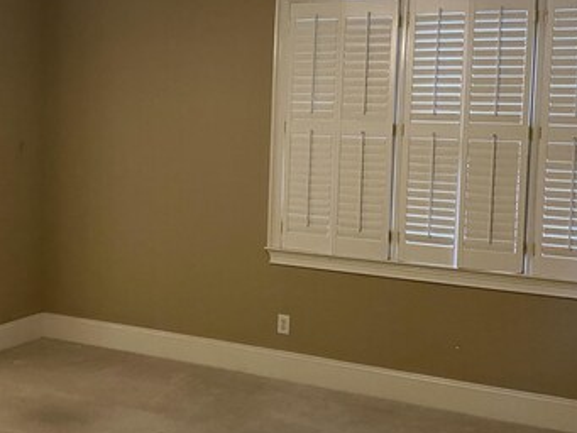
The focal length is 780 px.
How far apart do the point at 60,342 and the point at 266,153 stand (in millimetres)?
1949

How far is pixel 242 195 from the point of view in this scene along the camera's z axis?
4.63 meters

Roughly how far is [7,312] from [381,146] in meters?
2.61

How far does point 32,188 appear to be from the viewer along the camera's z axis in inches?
199

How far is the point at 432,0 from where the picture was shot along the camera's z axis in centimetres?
406

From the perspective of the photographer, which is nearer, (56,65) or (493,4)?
(493,4)

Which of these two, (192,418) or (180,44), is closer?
(192,418)

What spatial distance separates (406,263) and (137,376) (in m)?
1.69

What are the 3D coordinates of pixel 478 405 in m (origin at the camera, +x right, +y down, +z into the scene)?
(0.98, 0.98, 4.21)

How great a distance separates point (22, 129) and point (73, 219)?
0.68m

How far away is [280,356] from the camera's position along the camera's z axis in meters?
4.63

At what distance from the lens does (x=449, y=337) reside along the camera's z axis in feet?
13.9

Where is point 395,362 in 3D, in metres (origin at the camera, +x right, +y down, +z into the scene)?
(0.58, 0.80, 4.38)

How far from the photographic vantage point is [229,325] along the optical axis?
15.6 ft

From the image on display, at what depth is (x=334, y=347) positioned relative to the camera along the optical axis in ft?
14.8

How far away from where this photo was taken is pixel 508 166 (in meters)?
3.99

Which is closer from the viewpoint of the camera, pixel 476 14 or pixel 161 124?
pixel 476 14

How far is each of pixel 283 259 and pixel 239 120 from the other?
0.86 metres

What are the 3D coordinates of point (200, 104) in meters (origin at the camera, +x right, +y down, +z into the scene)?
(-0.54, -0.69, 4.68)

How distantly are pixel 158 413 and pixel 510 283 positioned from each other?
1918 mm

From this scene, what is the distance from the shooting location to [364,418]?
409 centimetres
